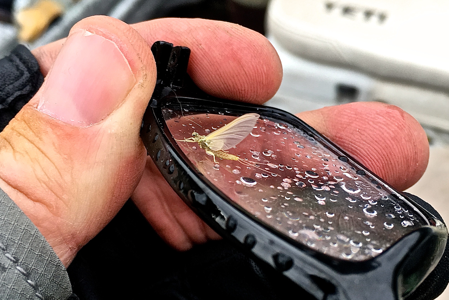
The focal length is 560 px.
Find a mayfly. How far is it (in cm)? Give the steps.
Pixel: (228, 140)
Endpoints: (177, 140), (275, 165)
Size in the image = √((275 − 177)² + (165 − 140)²) = 101 px
Real size ≈ 1.8 cm
Depth = focal length × real size ÷ size in the image = 560 × 1.8 ÷ 101 = 10.0 cm
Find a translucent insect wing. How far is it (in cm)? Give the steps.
Pixel: (231, 133)
Endpoints: (209, 147), (259, 115)
Size in the image = √((259 − 209)² + (147 − 115)²) = 59 px
Real size ≈ 1.1 cm
Depth = focal length × real size ÷ size in the image = 560 × 1.1 ÷ 59 = 10.4 cm
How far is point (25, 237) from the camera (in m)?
0.085
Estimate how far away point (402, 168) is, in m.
0.124
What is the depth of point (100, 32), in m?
0.096
